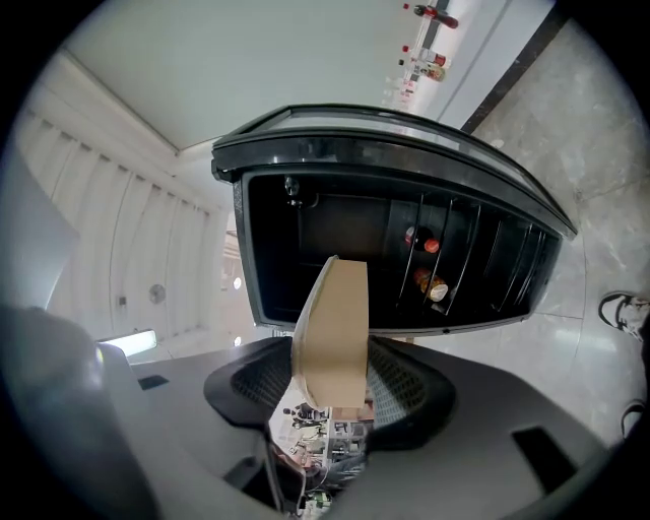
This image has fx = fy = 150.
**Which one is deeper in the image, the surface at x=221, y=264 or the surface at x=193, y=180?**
surface at x=221, y=264

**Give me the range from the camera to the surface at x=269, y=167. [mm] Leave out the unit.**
242

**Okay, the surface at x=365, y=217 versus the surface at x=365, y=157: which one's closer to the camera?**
surface at x=365, y=157

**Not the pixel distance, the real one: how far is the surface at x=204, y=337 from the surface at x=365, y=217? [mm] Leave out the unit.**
2979

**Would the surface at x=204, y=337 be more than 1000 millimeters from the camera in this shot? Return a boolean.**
True

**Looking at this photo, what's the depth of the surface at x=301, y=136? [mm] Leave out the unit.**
181

